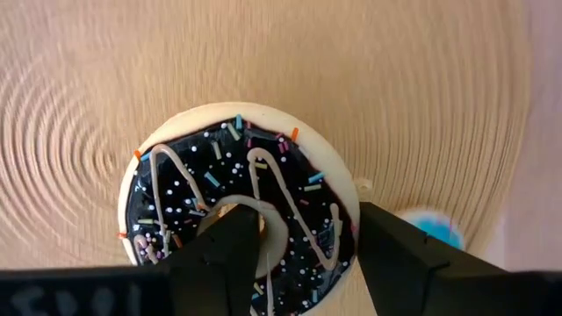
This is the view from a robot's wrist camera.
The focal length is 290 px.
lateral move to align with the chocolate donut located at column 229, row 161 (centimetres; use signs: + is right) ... -2.5
